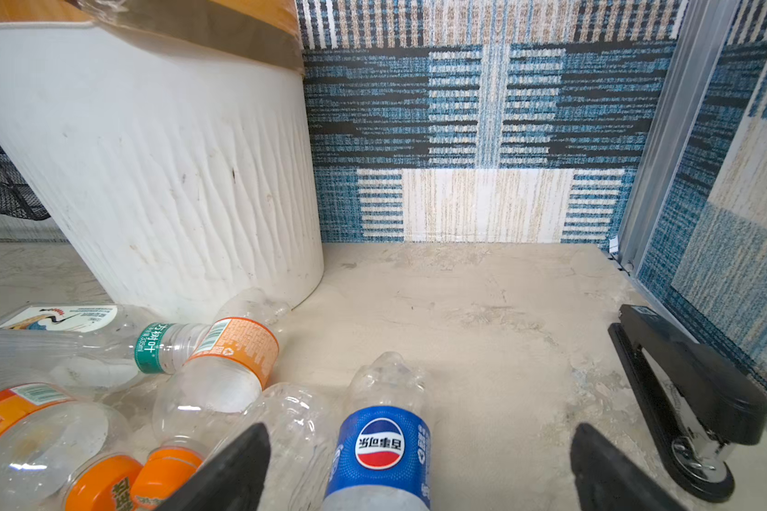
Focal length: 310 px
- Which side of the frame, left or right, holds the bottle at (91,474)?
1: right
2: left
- 2
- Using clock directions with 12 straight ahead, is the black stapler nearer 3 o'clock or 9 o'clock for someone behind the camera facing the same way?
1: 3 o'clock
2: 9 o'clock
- 1
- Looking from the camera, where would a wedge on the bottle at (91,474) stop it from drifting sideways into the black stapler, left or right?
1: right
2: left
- 1
